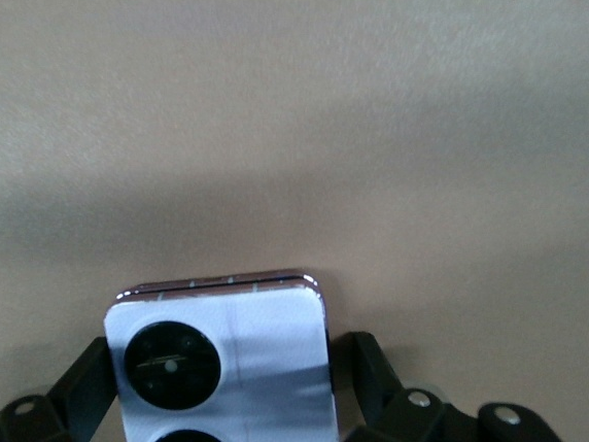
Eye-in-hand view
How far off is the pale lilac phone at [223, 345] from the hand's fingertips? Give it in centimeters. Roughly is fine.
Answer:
4
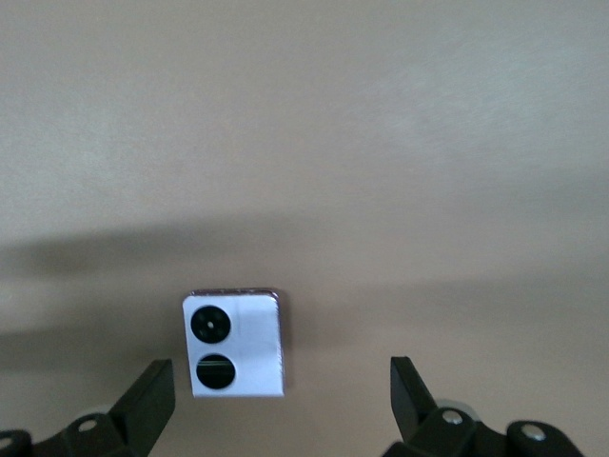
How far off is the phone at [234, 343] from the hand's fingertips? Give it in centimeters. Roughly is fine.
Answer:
13
